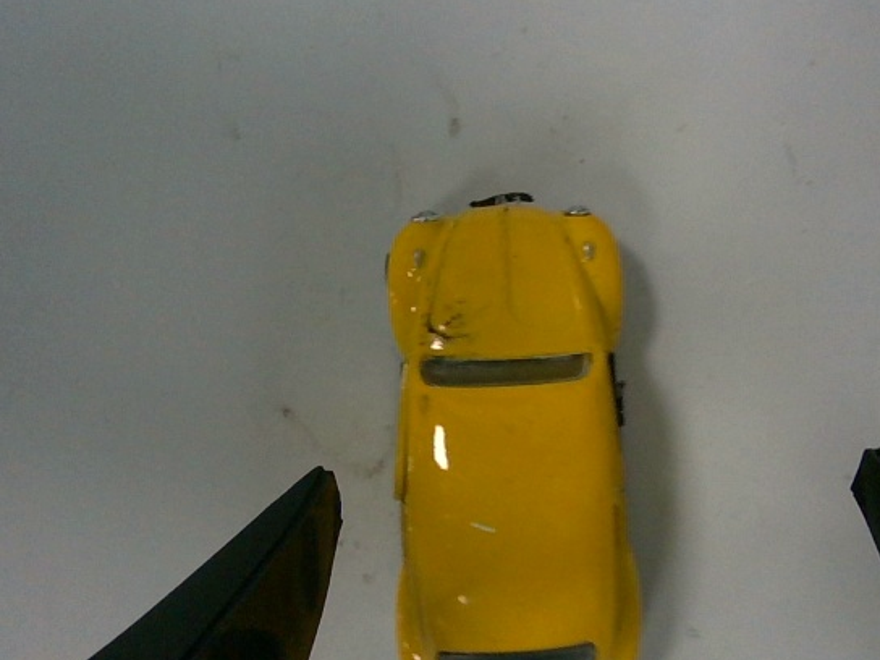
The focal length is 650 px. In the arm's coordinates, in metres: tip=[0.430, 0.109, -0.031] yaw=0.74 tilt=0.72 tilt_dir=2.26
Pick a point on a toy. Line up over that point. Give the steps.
Toy: pixel (520, 591)
Going straight down, the gripper lands at: (559, 470)
Offset right in the image ≈ -0.008 m
Offset up in the image ≈ -0.020 m
Image right, in the arm's axes = (cos(yaw), sin(yaw)) = (cos(0.74), sin(0.74)) = (0.738, 0.674)
Image up, in the arm's axes = (-sin(yaw), cos(yaw)) = (-0.674, 0.738)
Move = offset right * image right + offset up * image up = -0.008 * (0.738, 0.674) + (-0.020) * (-0.674, 0.738) = (0.008, -0.020) m
Goal = tip + move = (0.430, 0.109) + (0.008, -0.020) = (0.438, 0.089) m
Length of the move = sqrt(0.008^2 + (-0.020)^2) = 0.022 m
Lined up to begin with (within 0.02 m)? 0.022 >= 0.02, so no
